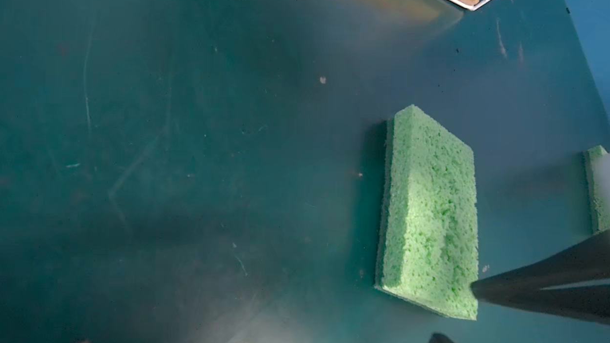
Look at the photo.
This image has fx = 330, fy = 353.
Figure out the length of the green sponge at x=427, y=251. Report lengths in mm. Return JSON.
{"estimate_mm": 111}
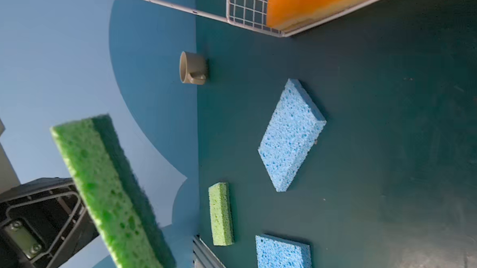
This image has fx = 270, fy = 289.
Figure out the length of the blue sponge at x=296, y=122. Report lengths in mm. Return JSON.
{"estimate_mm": 120}
